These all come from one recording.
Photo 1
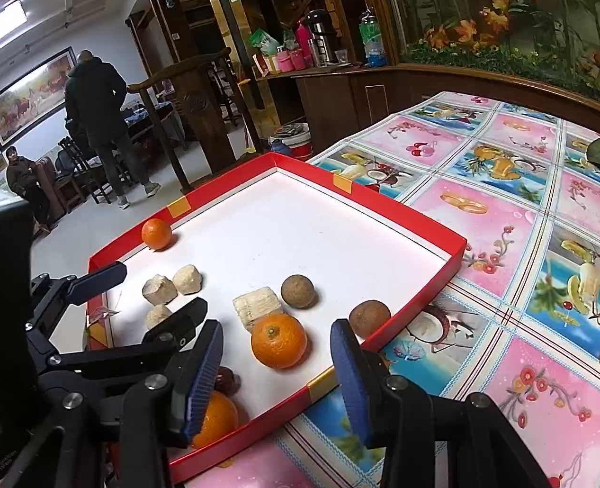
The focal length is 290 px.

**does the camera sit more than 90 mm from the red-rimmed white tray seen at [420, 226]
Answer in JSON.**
{"value": true}

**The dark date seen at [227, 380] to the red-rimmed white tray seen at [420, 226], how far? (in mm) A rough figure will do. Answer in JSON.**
{"value_mm": 176}

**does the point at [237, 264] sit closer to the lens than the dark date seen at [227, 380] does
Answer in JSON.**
{"value": false}

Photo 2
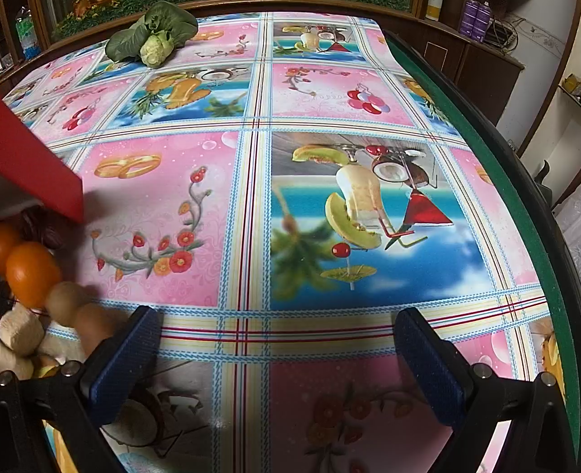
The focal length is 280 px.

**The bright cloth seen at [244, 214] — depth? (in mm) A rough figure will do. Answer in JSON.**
{"value_mm": 143}

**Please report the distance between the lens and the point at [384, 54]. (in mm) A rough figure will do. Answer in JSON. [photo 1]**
{"value_mm": 1176}

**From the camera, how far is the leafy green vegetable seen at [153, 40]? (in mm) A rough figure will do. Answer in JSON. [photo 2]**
{"value_mm": 247}

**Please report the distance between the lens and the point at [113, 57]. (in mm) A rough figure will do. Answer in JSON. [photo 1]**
{"value_mm": 3262}

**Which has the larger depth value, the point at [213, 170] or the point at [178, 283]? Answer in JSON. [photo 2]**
{"value": "point at [213, 170]"}

